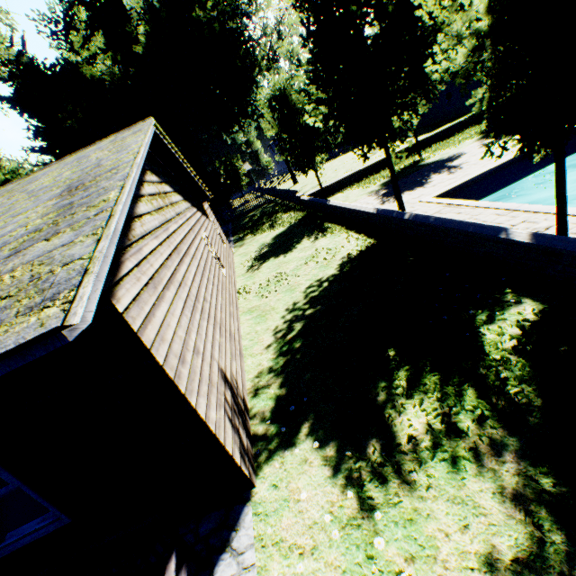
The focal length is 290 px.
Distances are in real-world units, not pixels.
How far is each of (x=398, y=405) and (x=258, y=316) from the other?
5187 millimetres

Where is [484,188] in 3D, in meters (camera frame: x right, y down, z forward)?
(8.00, -4.05, 11.72)

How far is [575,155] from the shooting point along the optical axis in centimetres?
1202

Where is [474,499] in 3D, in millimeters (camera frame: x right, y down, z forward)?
(1912, 2161, 2949)

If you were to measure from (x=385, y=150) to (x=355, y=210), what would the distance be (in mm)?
2529

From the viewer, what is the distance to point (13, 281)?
70.4 inches

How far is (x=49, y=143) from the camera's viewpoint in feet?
101

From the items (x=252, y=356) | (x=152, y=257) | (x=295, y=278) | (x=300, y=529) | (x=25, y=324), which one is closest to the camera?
(x=25, y=324)

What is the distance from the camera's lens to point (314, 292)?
27.8 ft

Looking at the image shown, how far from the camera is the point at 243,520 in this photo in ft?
12.2

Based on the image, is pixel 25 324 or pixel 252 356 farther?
pixel 252 356

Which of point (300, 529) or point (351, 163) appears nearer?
point (300, 529)

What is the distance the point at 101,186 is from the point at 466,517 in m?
5.00

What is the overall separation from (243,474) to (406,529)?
206 cm

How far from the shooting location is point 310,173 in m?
44.2

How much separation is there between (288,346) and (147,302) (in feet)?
12.4

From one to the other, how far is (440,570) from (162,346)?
349 centimetres

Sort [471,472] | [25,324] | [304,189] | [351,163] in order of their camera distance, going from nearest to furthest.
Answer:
[25,324]
[471,472]
[304,189]
[351,163]

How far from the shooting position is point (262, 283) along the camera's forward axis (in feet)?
36.2

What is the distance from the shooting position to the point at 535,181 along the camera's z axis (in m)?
12.1

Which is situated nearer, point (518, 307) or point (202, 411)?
point (202, 411)

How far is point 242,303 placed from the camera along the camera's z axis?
1008cm

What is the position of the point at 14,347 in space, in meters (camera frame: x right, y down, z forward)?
(-1.15, 0.25, 1.21)
